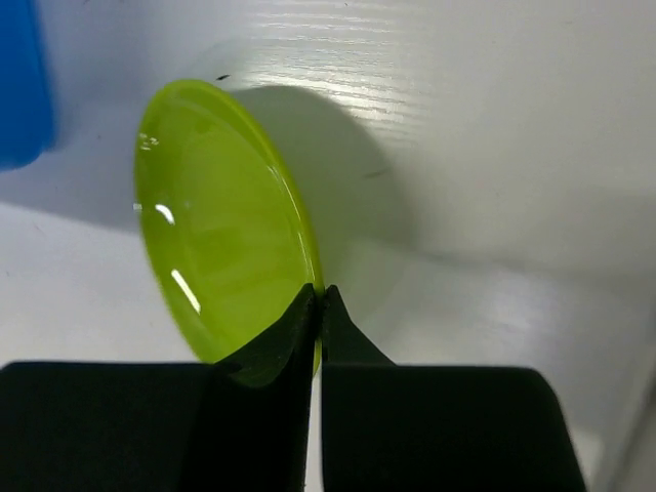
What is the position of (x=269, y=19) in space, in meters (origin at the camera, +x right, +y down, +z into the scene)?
(-0.029, -0.094, 0.169)

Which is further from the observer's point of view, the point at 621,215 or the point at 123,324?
the point at 123,324

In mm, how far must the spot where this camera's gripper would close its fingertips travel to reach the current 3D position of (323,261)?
45

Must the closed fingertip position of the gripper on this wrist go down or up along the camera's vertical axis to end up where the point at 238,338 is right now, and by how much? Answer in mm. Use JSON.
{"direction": "down", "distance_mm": 31}

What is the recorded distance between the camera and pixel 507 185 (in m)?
0.15

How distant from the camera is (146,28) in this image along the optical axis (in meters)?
0.20

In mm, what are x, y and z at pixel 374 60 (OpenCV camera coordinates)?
(15, -71, 155)

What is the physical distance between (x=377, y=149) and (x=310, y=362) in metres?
0.11

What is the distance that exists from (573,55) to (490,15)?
0.099 ft

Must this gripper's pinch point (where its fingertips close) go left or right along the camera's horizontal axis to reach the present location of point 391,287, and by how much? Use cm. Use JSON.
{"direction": "right", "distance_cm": 3.0}

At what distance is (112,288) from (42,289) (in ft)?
0.29

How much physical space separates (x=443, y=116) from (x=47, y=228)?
28.3 cm

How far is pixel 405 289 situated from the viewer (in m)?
0.18

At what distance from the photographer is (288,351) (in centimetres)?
8.7

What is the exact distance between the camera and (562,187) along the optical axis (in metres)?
0.14

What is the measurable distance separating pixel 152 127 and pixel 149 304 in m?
0.12

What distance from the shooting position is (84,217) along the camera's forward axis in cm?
26.3

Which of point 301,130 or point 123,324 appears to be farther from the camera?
point 123,324

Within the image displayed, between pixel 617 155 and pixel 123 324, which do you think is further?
pixel 123 324

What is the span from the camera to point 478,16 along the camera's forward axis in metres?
0.14

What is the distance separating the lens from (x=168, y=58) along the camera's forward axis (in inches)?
7.75

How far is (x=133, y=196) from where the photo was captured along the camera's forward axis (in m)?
0.24

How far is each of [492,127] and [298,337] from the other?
0.341 feet

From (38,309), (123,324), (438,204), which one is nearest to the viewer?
(438,204)

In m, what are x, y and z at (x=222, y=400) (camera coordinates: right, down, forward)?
(-0.011, 0.015, 0.037)

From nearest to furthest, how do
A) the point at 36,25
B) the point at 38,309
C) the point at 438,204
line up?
the point at 438,204 → the point at 36,25 → the point at 38,309

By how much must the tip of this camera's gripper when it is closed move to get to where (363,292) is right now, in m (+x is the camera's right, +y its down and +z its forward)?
(0.018, 0.004, 0.039)
